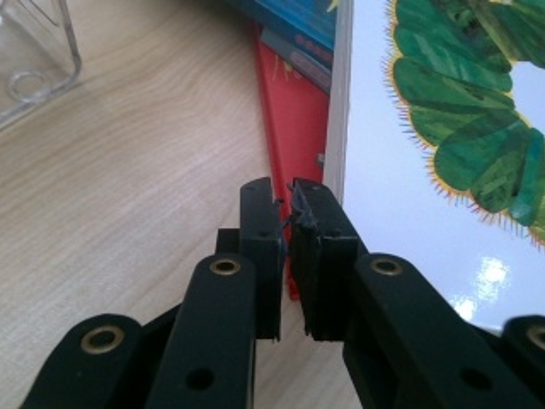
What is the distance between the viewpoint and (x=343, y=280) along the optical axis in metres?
0.078

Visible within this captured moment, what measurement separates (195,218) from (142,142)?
0.121ft

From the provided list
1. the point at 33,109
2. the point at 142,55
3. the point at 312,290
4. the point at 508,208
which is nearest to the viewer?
the point at 312,290

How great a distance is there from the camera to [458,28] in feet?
0.456

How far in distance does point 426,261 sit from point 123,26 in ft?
0.497

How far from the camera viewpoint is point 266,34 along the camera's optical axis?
0.503 feet

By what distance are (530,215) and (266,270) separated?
0.085m

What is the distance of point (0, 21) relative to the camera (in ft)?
0.466

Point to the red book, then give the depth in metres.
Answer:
(293,109), 0.149 metres

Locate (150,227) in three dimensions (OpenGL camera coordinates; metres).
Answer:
(-0.043, -0.008, -0.128)

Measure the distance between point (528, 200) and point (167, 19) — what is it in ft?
0.513

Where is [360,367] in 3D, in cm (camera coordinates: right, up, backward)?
(1.7, -3.1, -7.2)

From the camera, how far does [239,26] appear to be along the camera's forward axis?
0.172 meters

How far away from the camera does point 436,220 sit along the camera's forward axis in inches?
4.20

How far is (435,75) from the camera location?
0.127 m

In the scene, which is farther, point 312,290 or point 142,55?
point 142,55

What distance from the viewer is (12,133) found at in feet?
0.418
